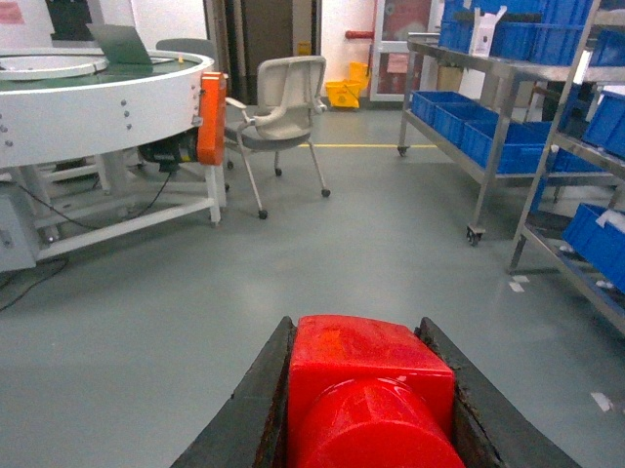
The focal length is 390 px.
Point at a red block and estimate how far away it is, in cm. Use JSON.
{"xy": [372, 392], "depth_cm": 7.0}
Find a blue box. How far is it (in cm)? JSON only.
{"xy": [521, 151], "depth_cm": 191.3}
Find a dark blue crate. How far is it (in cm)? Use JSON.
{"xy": [606, 129], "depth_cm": 138.5}
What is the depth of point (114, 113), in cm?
146.4
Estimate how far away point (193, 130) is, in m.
1.87
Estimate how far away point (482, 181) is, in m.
1.98
